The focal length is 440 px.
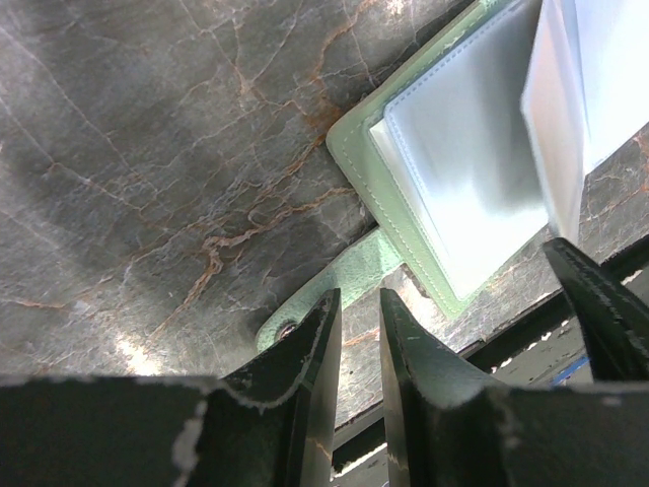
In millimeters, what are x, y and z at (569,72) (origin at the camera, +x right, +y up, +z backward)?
(85, 59, -144)

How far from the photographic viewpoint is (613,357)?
4.59 inches

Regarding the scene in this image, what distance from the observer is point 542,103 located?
14.2 centimetres

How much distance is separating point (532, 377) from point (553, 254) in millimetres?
174

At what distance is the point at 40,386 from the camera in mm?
35

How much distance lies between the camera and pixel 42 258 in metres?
0.10

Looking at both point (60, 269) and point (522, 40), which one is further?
point (522, 40)

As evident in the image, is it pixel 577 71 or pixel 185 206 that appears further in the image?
pixel 577 71

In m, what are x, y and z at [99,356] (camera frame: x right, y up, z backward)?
(-0.060, -0.030, -0.123)

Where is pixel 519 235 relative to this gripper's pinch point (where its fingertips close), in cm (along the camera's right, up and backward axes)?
(6.8, 2.2, -2.5)

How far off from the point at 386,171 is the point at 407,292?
5.8cm

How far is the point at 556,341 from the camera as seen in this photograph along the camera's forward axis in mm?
265

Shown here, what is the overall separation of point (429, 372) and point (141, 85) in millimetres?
83

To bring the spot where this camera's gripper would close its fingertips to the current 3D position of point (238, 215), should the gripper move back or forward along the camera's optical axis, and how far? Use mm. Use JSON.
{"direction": "back", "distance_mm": 27}

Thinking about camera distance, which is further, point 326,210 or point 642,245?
point 642,245

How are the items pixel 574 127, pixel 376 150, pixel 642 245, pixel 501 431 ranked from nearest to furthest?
pixel 501 431, pixel 376 150, pixel 574 127, pixel 642 245

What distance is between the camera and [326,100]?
0.12 m

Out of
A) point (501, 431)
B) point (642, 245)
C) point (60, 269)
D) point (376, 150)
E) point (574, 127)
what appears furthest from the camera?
point (642, 245)

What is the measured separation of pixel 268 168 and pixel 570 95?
11.3cm

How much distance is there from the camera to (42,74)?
0.290 ft

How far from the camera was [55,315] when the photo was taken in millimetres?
112

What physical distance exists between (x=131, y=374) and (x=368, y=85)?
0.354 feet

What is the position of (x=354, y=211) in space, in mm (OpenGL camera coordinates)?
(10, 10, -140)

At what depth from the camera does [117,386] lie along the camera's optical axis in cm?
3.5

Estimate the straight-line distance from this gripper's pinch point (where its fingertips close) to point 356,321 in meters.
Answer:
0.02

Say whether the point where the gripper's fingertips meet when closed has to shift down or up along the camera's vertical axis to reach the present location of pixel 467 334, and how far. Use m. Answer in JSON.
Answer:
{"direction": "down", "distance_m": 0.026}

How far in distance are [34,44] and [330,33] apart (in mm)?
61
